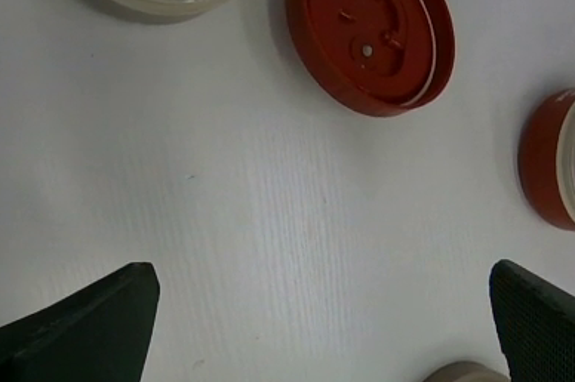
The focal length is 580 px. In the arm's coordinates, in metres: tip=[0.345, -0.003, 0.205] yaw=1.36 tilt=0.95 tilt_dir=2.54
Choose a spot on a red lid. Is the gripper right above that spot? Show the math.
Red lid: at (368, 9)
Where the gripper would land: (159, 231)
Error right in the image ≈ 0.125 m
Error up in the image ≈ 0.134 m
Image right, in the arm's axes = (cos(yaw), sin(yaw)) = (cos(1.36), sin(1.36)) = (0.209, 0.978)
Image up, in the arm's axes = (-sin(yaw), cos(yaw)) = (-0.978, 0.209)
Move = error right · image right + error up · image up = 0.125 · (0.209, 0.978) + 0.134 · (-0.978, 0.209) = (-0.105, 0.150) m
Target = tip + move = (0.345, -0.003) + (-0.105, 0.150) = (0.240, 0.147) m
Distance to move = √((-0.105)² + 0.150²) = 0.183 m
Lined up (within 0.02 m)? 0.183 ≥ 0.02, so no
